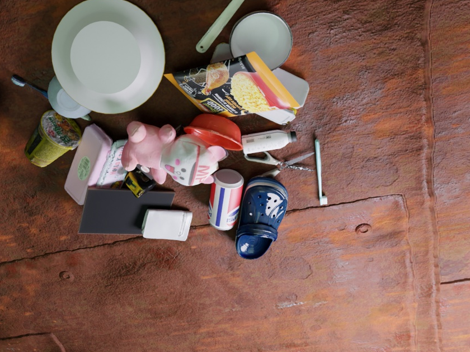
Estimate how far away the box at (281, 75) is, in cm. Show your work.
Edge pixels: (210, 59), (303, 102)
Actual size: about 20.8 cm
Size in pixels = sqrt((303 - 210)^2 + (102 - 59)^2) = 102 px
Focal length: about 510 px
Distance = focal length * actual size / size in pixels = 510 * 20.8 / 102 = 104.0 cm
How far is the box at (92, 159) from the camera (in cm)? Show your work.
Edge pixels: (107, 135), (79, 205)
Actual size: about 17.3 cm
Size in pixels = sqrt((107 - 79)^2 + (205 - 135)^2) = 75 px
Distance = focal length * actual size / size in pixels = 510 * 17.3 / 75 = 117.6 cm
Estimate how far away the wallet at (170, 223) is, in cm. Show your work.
Edge pixels: (142, 223), (190, 226)
Actual size: about 11.5 cm
Size in pixels = sqrt((190 - 142)^2 + (226 - 223)^2) = 48 px
Distance = focal length * actual size / size in pixels = 510 * 11.5 / 48 = 122.2 cm
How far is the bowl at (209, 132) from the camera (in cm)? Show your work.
Edge pixels: (183, 129), (242, 144)
Actual size: about 12.6 cm
Size in pixels = sqrt((242 - 183)^2 + (144 - 129)^2) = 61 px
Distance = focal length * actual size / size in pixels = 510 * 12.6 / 61 = 105.3 cm
